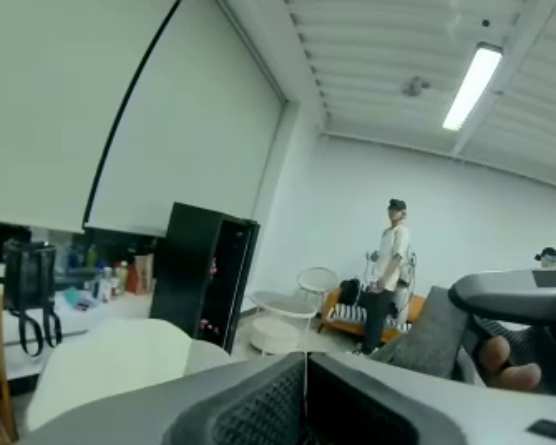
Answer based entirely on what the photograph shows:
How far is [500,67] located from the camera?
1.369m

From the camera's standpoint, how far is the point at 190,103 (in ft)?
5.463

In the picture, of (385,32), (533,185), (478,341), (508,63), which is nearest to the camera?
(478,341)

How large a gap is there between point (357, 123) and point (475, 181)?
6.313 ft

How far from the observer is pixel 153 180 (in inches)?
61.53

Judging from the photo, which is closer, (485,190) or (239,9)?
(239,9)

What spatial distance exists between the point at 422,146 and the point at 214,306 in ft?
10.850

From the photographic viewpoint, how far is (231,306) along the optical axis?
64.30 inches

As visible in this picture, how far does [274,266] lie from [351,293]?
43.28 inches

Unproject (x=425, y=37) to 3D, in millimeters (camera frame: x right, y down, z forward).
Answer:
(1203, -1582, 1619)

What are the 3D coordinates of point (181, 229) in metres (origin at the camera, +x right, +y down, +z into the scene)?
(-0.555, 0.041, 1.410)

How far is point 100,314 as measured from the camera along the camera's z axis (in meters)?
1.135

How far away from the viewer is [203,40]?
1569 mm

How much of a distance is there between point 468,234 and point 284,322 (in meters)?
2.726

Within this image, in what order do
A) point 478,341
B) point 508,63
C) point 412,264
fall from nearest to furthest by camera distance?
1. point 478,341
2. point 508,63
3. point 412,264

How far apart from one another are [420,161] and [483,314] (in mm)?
3747

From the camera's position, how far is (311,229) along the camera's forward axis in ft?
11.755

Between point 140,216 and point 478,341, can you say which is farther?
point 140,216

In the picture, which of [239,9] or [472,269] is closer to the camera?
[239,9]

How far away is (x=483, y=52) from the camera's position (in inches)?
45.38

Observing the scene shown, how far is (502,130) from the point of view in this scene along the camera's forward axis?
227.3cm

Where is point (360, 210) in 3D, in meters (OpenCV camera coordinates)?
(1.167, -0.180, 3.399)

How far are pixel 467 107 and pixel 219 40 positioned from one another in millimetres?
2159
